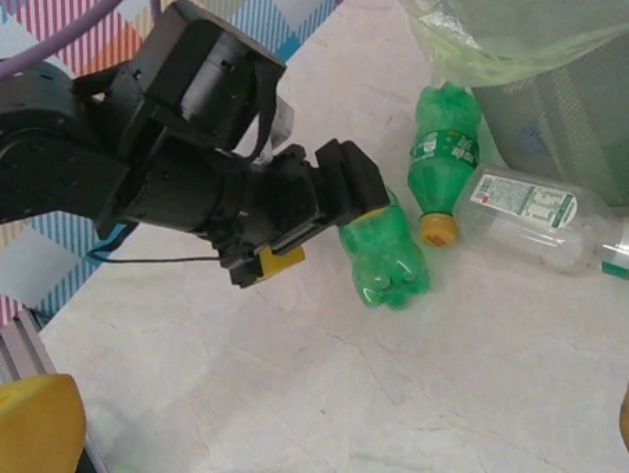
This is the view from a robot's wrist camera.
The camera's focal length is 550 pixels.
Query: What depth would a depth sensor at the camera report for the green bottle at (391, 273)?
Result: 17.1 inches
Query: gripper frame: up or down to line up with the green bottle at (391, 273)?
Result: Down
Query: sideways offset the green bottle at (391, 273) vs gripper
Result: Right 1.4 inches
